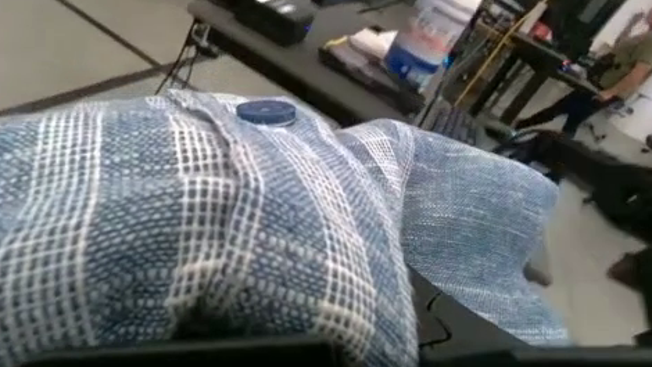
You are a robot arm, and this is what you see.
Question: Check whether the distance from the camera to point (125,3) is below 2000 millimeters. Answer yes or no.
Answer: no

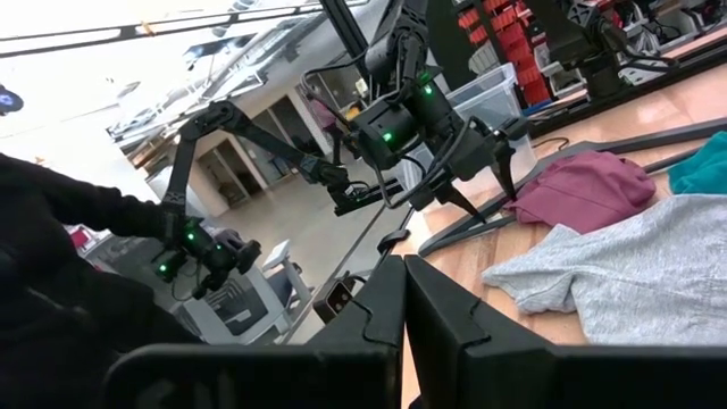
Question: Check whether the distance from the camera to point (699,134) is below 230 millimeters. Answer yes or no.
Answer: no

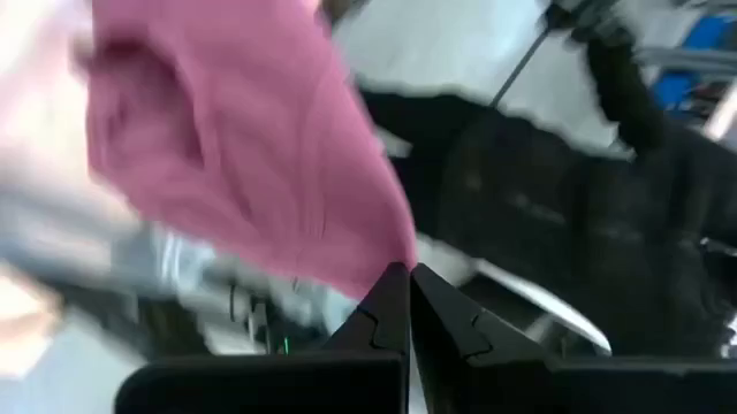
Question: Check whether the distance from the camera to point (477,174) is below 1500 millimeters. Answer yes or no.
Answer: yes

